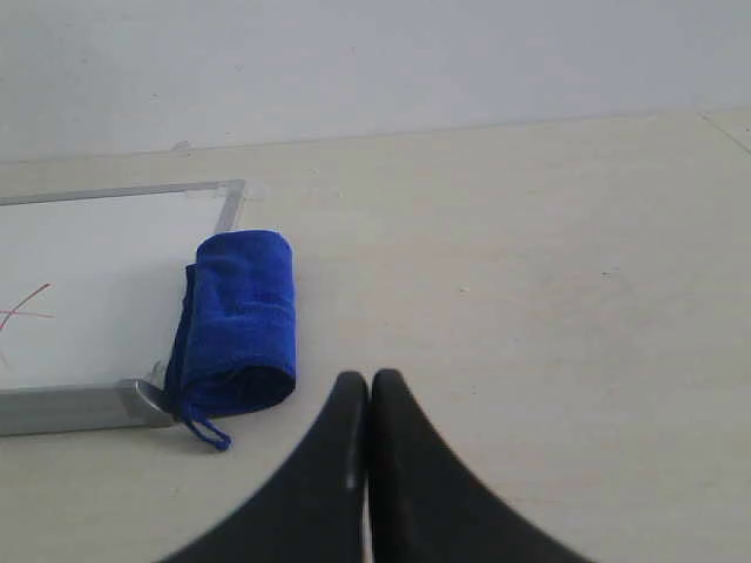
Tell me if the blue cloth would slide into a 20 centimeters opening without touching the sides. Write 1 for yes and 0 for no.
1
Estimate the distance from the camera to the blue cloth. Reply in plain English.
It's roughly 34.2 centimeters from the lens.
